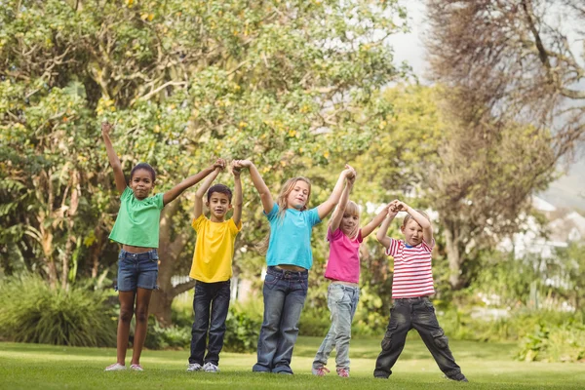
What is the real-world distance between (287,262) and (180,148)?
14.5 m

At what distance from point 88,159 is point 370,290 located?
1798cm

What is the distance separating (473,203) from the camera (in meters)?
46.7

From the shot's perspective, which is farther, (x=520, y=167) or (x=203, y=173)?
(x=520, y=167)

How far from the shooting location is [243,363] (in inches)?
837

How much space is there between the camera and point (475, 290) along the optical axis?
4500 centimetres

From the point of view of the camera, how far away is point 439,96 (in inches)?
1377

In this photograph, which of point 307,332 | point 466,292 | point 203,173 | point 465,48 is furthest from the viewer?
point 466,292

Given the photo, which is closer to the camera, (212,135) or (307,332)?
(212,135)

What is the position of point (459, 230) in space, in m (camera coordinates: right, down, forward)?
(5.29, 1.13, 48.84)

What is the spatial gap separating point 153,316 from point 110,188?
2.44 m

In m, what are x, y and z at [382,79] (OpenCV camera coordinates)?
(1.59, -2.04, 27.22)

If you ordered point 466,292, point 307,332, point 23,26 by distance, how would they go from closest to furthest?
1. point 23,26
2. point 307,332
3. point 466,292

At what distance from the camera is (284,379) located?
11.5m

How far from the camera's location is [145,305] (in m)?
12.5

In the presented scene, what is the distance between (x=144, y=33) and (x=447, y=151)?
945 inches

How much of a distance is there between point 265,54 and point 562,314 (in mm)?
12410

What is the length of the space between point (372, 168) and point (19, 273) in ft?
94.2

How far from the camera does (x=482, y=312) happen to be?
136 feet

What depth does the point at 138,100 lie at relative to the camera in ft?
80.9

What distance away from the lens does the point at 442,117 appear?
1504 inches

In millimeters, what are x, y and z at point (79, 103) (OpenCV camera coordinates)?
(-3372, -1443, 24434)
